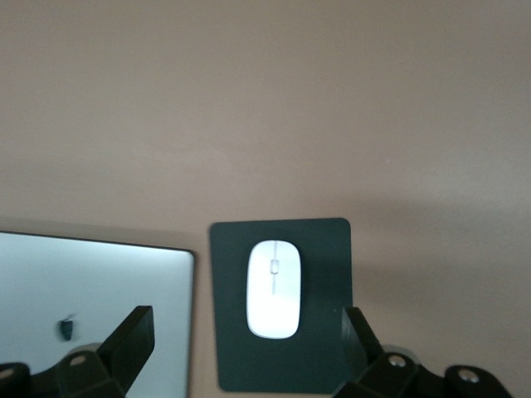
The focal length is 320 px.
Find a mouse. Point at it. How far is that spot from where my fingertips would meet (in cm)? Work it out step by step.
Where the fingertips would meet: at (247, 324), depth ≈ 16.4 cm
Mouse: at (274, 269), depth ≈ 34.9 cm
Ahead = object depth - fingertip depth = 34.9 - 16.4 = 18.5 cm
Right of the fingertips ≈ 1.7 cm
Down from the fingertips ≈ 1.0 cm
Straight-line distance = √(ahead² + right² + down²) = √(18.5² + 1.7² + 1.0²) = 18.6 cm
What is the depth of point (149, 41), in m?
0.37
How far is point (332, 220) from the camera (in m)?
0.36
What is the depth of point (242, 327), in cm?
37.4
